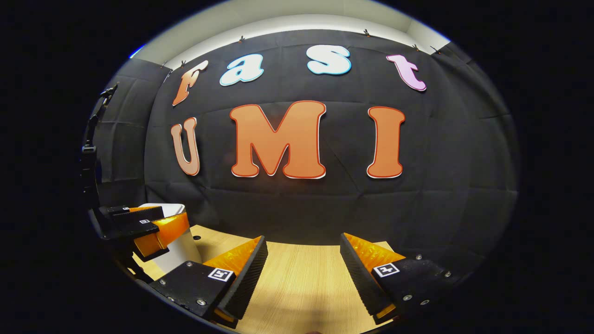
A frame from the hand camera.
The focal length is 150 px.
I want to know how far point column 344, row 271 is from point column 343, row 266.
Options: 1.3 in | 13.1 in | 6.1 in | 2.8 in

1.3 in

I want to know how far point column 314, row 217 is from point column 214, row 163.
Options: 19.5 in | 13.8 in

19.5 in

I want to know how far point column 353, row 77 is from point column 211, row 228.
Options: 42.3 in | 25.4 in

42.3 in

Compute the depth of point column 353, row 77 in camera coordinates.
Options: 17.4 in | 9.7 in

17.4 in

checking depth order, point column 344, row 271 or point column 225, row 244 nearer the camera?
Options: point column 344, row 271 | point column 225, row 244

point column 344, row 271

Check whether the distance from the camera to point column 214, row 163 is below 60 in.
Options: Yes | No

Yes

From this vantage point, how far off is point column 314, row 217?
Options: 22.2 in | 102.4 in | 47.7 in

22.2 in

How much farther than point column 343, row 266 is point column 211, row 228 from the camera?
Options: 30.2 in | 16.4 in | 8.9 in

8.9 in

